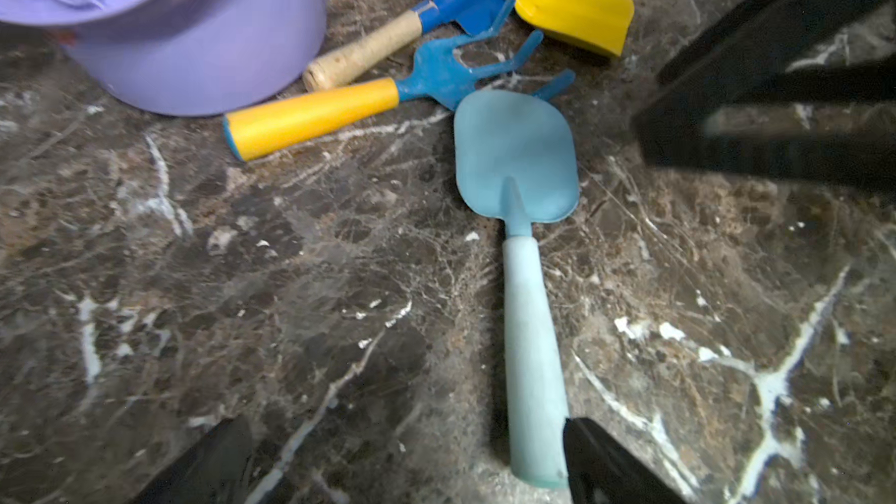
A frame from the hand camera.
- To line up sideways with the yellow scoop near (580,12), should the gripper move to the left or to the right?
(A) left (B) right
- (B)
- The bucket near (193,27) is the goal: which vertical direction on screen gets the light blue spade near (512,134) there?
(A) down (B) up
- (B)
- With the bucket near (193,27) as the goal, is the required motion of the yellow scoop near (580,12) to the left or to the right in the image?
(A) right (B) left
- (B)
